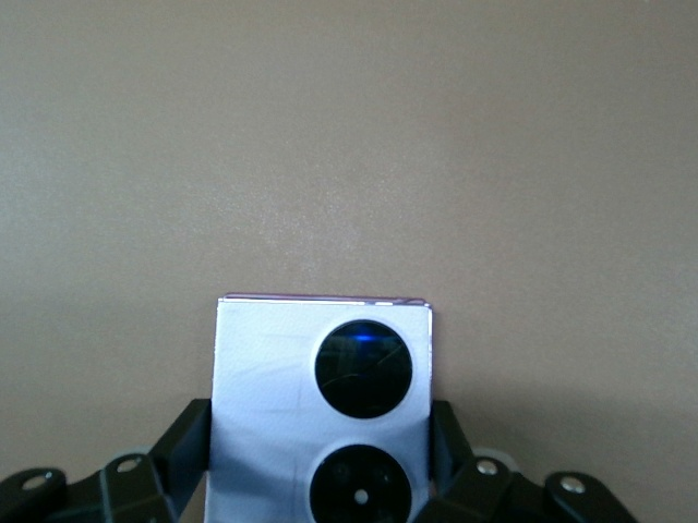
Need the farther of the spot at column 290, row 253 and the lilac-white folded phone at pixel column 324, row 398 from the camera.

The spot at column 290, row 253, it's more distant.

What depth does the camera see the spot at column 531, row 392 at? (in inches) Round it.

The spot at column 531, row 392 sits about 6 inches away.

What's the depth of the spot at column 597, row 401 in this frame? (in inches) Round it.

Close to 6 inches.

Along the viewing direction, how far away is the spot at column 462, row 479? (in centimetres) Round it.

10 centimetres.

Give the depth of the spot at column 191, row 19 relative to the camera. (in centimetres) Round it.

The camera is 19 centimetres from the spot at column 191, row 19.

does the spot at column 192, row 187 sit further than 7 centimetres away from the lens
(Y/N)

Y

